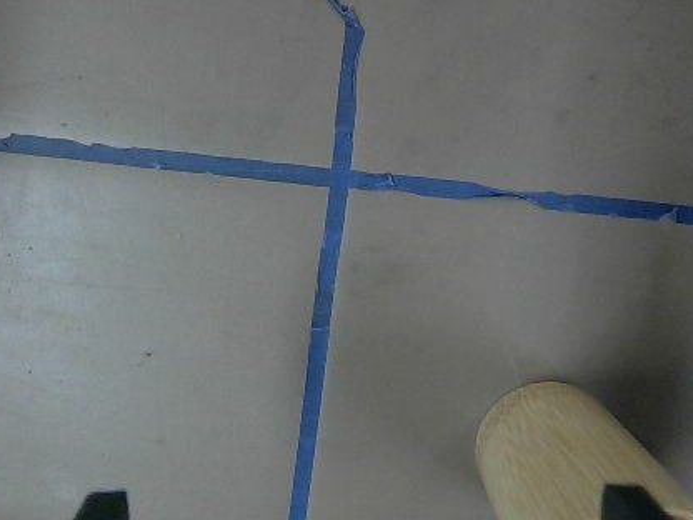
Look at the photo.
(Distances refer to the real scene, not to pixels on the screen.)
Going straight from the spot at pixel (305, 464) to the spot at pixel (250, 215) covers 6 in.
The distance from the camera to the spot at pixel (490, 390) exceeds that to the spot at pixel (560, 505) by 4 in.
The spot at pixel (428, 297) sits 17 in from the camera.
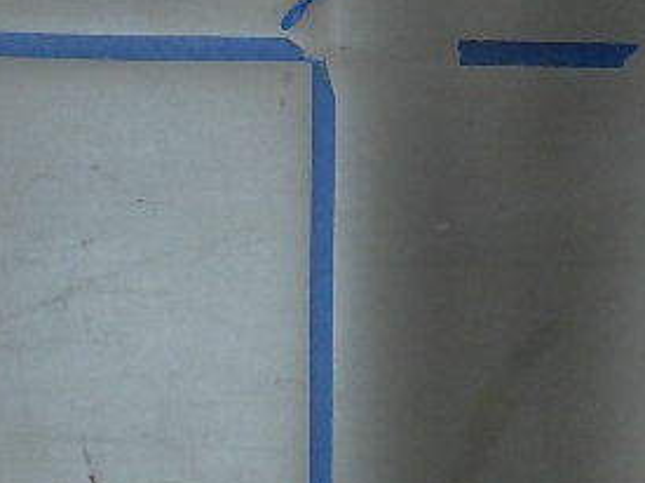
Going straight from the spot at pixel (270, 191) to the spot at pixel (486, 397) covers 5 in.
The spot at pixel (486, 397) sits 19 in from the camera.
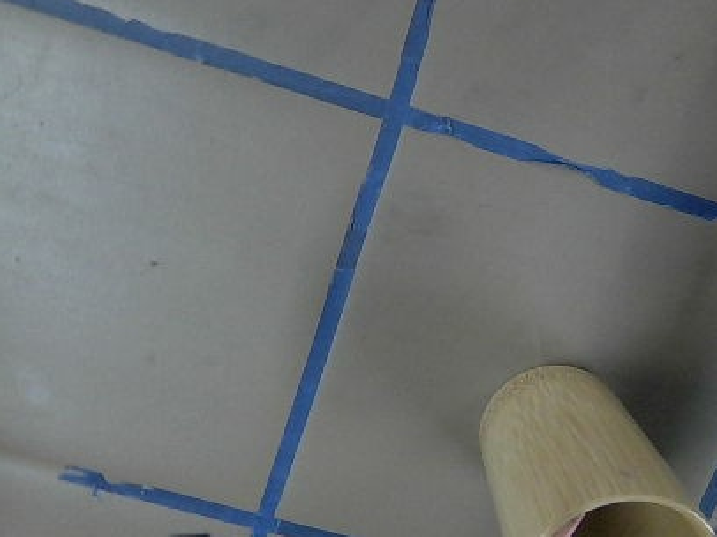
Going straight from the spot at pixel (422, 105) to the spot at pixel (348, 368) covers 6 in.
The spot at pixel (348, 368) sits 17 in from the camera.
